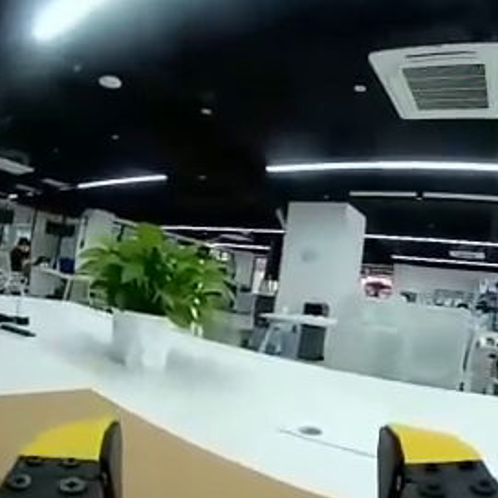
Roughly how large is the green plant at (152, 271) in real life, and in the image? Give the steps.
Actual size ≈ 36.4 cm
Edges: (84, 253), (229, 293)
Size in the image = √((229 − 84)² + (293 − 253)²) = 150 px
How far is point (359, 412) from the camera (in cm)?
69.5
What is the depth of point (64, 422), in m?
0.255
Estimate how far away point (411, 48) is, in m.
1.922
